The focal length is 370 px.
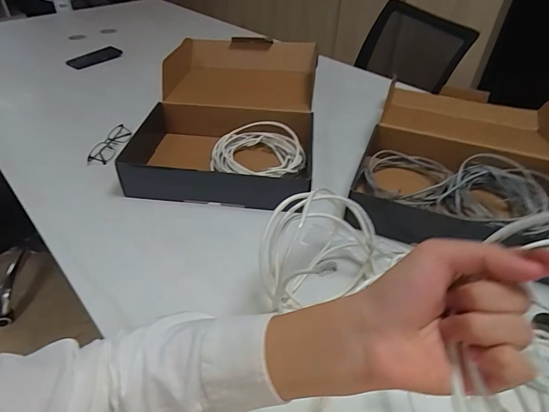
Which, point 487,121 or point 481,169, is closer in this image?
point 481,169

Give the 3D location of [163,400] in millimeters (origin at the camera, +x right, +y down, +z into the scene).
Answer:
(-91, 158, 302)

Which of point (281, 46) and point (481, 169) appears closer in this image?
point (481, 169)

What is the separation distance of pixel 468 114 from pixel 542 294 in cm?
50.4

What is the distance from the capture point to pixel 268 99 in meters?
1.086

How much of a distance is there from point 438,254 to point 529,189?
0.558 m

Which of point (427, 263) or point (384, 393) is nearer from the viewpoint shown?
point (427, 263)

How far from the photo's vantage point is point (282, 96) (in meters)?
1.070

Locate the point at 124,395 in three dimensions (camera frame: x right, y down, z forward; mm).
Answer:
(-125, 156, 305)

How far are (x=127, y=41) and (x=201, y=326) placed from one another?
1.175 m

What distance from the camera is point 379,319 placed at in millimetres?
224

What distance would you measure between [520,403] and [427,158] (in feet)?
1.429

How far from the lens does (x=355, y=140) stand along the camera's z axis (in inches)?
34.79

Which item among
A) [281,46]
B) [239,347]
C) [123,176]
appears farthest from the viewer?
[281,46]

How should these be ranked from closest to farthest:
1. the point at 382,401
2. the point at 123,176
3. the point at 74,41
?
the point at 382,401 → the point at 123,176 → the point at 74,41

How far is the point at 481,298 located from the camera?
0.215 metres

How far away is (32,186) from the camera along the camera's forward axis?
145.9 cm

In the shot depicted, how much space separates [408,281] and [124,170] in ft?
1.753

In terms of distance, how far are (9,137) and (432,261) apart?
1.696 m

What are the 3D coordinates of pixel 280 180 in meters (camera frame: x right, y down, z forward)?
(0.009, -0.043, 0.606)

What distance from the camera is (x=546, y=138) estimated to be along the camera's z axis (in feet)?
2.798

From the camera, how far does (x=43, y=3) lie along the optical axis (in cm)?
172.0

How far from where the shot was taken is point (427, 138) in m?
0.703
